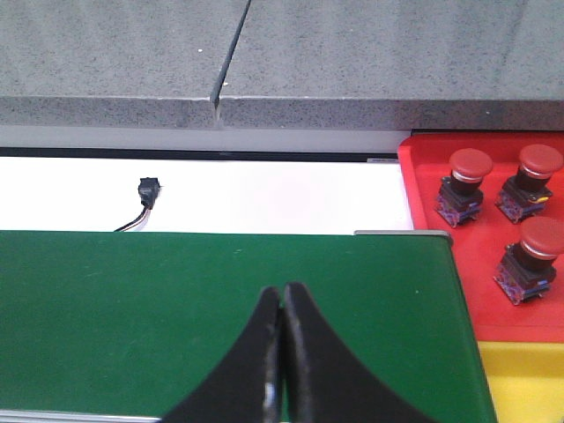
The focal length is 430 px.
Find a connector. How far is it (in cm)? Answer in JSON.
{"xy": [150, 187], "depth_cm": 49.1}
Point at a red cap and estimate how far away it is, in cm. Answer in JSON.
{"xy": [541, 233], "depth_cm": 34.2}
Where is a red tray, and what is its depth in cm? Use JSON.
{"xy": [535, 321], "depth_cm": 37.2}
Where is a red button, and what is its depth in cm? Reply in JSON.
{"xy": [472, 163], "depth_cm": 40.1}
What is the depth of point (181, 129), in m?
0.52
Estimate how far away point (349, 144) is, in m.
0.52
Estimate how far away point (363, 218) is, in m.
0.47
